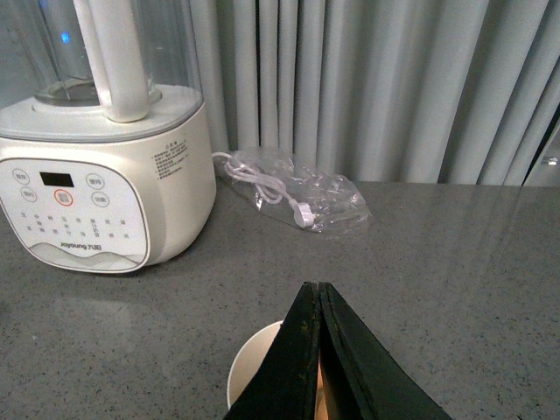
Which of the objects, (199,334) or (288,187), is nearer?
(199,334)

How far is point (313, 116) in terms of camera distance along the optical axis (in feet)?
1.832

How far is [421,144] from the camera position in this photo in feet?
1.965

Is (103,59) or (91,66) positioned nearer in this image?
(103,59)

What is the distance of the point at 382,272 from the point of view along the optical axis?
41.3 centimetres

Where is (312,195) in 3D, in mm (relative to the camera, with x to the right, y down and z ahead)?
(45, -26, 484)

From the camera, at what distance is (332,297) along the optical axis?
90mm

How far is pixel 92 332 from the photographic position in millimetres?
334

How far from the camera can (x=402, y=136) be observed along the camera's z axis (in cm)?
60.7

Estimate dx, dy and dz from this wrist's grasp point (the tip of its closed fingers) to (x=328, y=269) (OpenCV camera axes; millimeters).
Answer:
(49, 43, 317)

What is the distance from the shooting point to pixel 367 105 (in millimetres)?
570

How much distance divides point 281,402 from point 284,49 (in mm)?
514

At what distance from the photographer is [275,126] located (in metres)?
0.575

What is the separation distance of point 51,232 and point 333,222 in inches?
12.85

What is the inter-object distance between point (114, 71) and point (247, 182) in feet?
0.938

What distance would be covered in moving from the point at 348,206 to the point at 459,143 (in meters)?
0.282

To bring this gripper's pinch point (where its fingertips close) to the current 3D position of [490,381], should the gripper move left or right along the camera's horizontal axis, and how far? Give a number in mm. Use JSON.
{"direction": "right", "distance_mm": 173}

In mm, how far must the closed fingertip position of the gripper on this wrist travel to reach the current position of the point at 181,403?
236

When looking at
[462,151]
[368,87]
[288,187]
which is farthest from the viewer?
[462,151]

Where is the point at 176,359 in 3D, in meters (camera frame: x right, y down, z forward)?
(-0.094, 0.130, 0.311)

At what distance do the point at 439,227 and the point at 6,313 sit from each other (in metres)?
0.534

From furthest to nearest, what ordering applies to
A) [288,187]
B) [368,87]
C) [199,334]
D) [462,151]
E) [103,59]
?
[462,151], [368,87], [288,187], [199,334], [103,59]

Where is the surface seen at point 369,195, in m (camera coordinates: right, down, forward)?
(0.147, -0.031, 0.576)

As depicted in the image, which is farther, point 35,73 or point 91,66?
point 35,73

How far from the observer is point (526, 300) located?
14.81 inches

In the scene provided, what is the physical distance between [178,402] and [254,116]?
16.80 inches

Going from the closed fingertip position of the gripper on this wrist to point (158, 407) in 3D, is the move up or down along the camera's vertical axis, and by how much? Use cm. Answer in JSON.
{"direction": "down", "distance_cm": 13.1}
